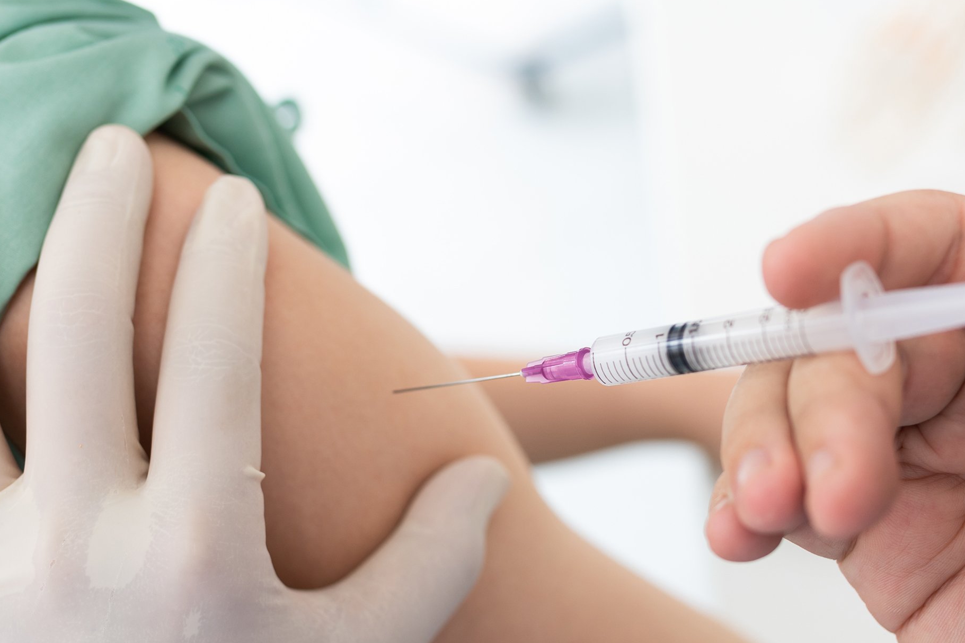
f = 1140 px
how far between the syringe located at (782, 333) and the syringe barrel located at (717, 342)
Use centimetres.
2.0 cm
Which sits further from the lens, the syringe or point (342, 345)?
Point (342, 345)
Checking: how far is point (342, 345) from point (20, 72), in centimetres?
11.0 cm
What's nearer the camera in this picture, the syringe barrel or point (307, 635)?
The syringe barrel
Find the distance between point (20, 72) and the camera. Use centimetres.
30.3 cm
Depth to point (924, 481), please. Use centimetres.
27.2 cm
